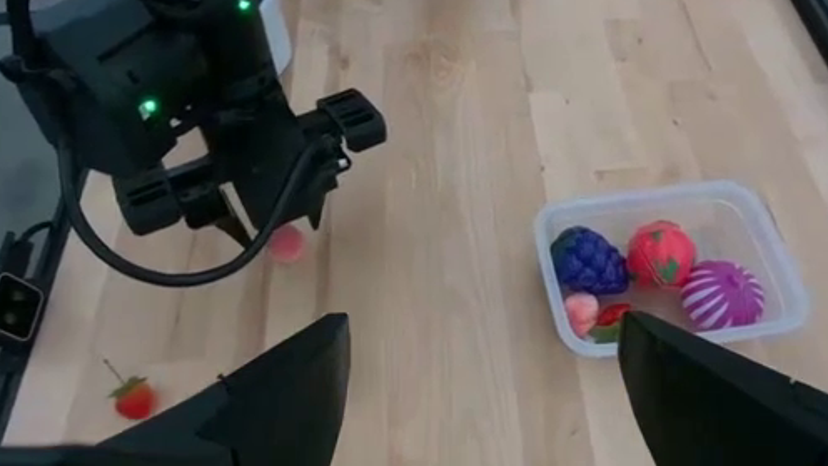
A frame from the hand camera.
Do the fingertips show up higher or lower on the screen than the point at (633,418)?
In the photo, the fingertips appear higher than the point at (633,418).
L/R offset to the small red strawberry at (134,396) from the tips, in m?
0.224 m to the left.
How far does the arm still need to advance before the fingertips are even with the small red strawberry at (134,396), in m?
0.225 m more.
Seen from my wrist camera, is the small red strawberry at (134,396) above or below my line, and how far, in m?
Moving 0.185 m down aligns it.
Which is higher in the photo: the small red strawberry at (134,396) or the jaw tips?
In the photo, the jaw tips appear higher than the small red strawberry at (134,396).
